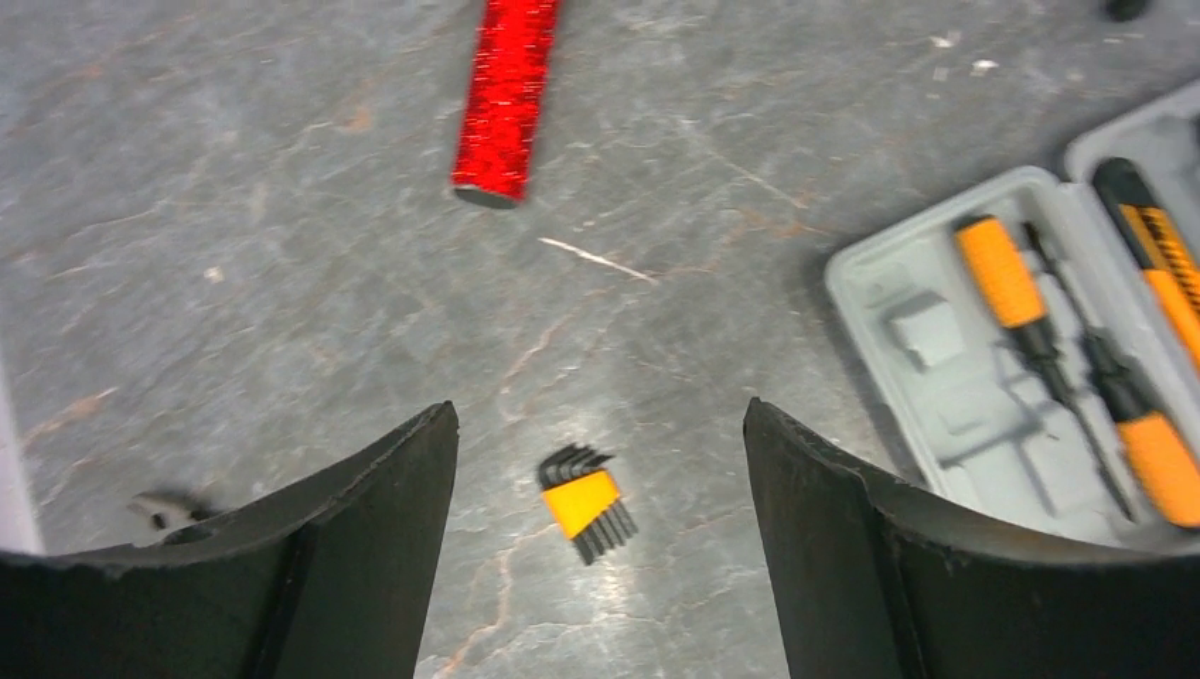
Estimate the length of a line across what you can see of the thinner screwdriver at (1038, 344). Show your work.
Real span ≈ 16.4 cm
Opposite edges: (970, 217), (1132, 518)
Span in the image = √((1132 - 970)² + (518 - 217)²) = 342 px
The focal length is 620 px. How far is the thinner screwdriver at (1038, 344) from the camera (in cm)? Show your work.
Depth = focal length · real span / span in the image = 620 · 16.4 / 342 = 29.7 cm
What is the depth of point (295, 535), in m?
0.073
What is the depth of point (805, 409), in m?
0.324
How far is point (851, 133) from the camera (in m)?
0.329
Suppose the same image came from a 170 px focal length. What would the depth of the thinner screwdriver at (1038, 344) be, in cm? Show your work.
Depth = focal length · real span / span in the image = 170 · 16.4 / 342 = 8.2 cm
